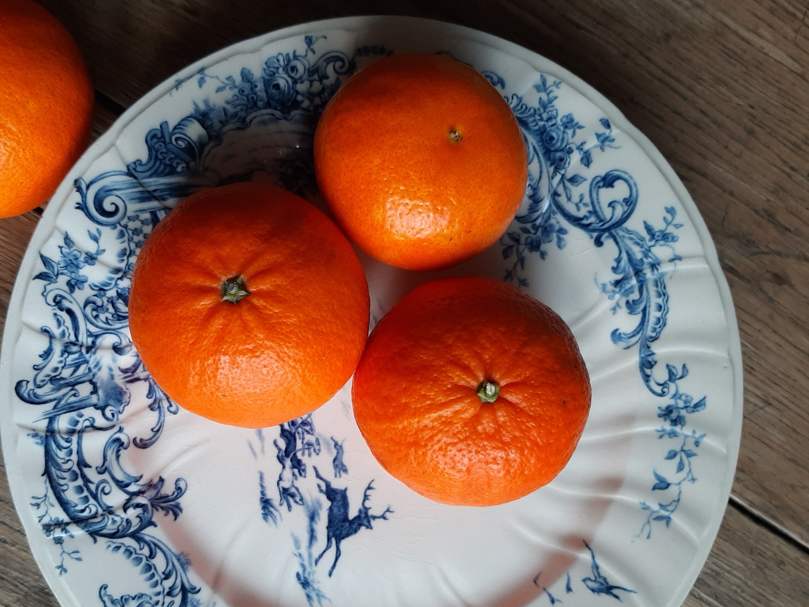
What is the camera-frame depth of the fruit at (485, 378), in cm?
23.5
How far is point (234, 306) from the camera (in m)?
0.20
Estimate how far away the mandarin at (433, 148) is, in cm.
23.5
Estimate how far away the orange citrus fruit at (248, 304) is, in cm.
23.2
